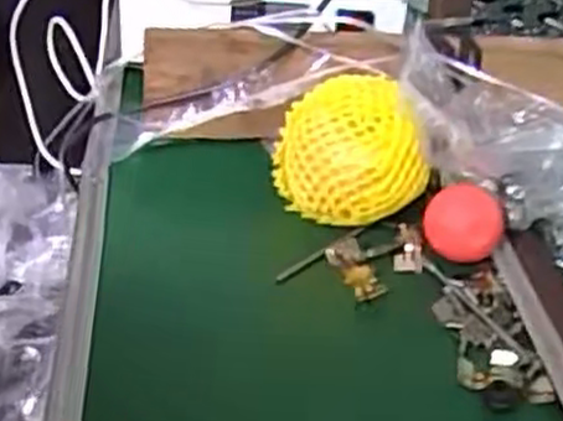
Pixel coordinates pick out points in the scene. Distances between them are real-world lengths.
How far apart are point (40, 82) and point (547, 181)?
48.6 cm

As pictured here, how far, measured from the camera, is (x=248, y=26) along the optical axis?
66.7cm

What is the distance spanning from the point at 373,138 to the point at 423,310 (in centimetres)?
11.4

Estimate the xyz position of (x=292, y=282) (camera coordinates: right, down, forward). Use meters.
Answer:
(0.007, 0.045, 0.574)

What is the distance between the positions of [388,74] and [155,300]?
0.22 m

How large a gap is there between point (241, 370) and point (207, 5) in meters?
0.31

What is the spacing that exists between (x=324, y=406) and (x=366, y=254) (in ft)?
0.41

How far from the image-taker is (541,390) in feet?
1.64

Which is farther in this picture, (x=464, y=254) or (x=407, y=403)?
(x=464, y=254)

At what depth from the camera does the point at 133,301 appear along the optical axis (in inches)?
22.21

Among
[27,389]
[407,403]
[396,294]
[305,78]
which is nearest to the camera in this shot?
[407,403]

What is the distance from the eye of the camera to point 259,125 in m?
0.69

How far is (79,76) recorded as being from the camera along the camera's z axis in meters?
0.81

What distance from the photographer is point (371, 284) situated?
22.35 inches

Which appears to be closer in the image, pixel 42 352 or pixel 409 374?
pixel 409 374

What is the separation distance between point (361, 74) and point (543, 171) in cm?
14.0

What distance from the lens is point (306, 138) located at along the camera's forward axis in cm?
58.6

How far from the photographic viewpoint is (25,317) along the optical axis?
0.80 meters

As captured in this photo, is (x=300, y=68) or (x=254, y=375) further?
(x=300, y=68)

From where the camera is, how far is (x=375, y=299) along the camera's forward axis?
1.828 ft

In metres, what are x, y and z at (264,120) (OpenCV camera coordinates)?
(-0.012, -0.068, 0.687)

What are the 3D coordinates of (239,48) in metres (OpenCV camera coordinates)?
(-0.030, -0.117, 0.656)

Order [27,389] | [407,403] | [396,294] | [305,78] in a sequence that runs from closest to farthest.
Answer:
[407,403] < [396,294] < [305,78] < [27,389]
